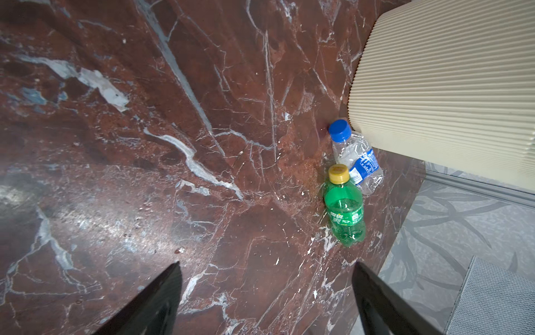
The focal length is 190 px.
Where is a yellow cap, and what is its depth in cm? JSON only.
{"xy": [338, 172], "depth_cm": 29.0}
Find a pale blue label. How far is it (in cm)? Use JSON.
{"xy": [366, 165], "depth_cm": 32.4}
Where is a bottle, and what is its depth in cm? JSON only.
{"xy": [352, 149], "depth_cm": 31.0}
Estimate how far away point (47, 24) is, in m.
0.116
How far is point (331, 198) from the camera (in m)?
0.315
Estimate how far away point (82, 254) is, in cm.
15.4
